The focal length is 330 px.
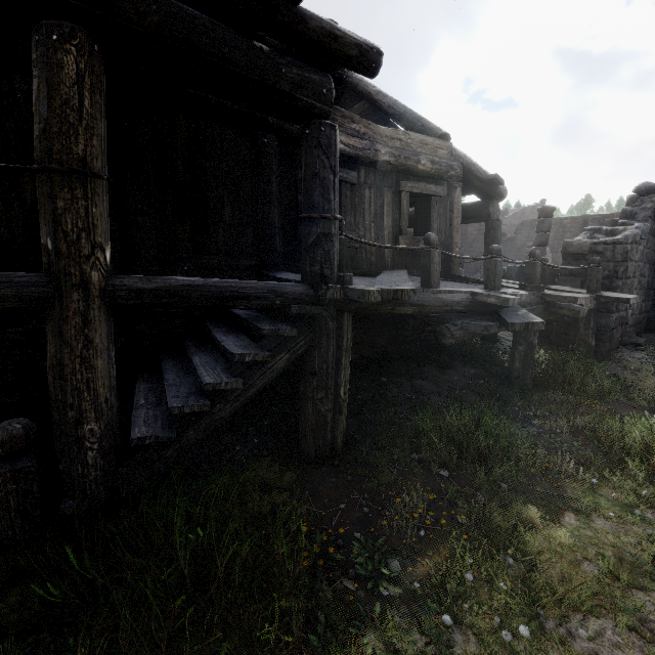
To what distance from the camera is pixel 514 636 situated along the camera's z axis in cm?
213

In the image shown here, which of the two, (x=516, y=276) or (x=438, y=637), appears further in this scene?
(x=516, y=276)

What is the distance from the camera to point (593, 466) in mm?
3984

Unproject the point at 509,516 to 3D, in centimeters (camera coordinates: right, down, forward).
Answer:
(176, 183, 317)

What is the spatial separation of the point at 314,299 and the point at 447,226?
5571 mm

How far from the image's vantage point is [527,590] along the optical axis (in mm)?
2445

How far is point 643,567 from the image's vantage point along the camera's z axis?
2.59 meters

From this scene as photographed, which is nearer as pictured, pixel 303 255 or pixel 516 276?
pixel 303 255

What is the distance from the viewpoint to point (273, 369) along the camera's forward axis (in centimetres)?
358

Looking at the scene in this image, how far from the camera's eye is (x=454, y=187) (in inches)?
302

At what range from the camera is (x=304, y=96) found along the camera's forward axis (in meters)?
3.35

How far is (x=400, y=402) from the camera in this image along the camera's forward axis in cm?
570

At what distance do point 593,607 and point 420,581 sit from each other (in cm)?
117

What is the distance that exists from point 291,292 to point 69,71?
7.89 ft

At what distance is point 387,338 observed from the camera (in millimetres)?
7438

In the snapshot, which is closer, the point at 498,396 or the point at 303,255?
the point at 303,255

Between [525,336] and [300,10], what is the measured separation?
6.20 metres

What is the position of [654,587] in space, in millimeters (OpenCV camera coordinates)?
(2414, 1923, 2418)

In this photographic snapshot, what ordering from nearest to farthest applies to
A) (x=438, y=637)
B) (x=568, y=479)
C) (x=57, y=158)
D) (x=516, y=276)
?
(x=438, y=637) → (x=57, y=158) → (x=568, y=479) → (x=516, y=276)

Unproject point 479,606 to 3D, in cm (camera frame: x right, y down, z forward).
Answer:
(108, 198, 233)

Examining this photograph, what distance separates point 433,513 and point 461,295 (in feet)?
10.2

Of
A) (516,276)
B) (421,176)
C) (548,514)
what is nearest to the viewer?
(548,514)

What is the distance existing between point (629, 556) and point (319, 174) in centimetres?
449
